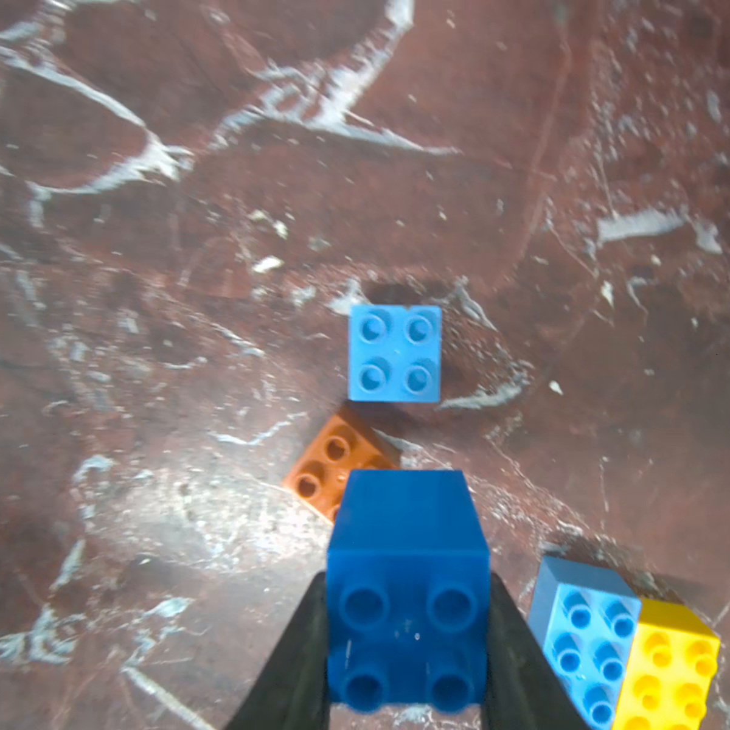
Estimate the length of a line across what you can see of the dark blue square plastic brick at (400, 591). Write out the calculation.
Physical span ≈ 3.1 cm
Edge pixels: (327, 591), (489, 592)
Span in the image = √((489 − 327)² + (592 − 591)²) = 162 px
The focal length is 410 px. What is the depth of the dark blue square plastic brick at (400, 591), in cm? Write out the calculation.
Depth = focal length × physical span / span in the image = 410 × 3.1 / 162 = 7.8 cm
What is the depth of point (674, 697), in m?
0.155
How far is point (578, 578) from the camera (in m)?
0.159
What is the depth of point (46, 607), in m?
0.171
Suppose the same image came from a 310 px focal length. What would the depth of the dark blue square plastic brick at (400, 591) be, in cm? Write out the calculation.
Depth = focal length × physical span / span in the image = 310 × 3.1 / 162 = 5.9 cm
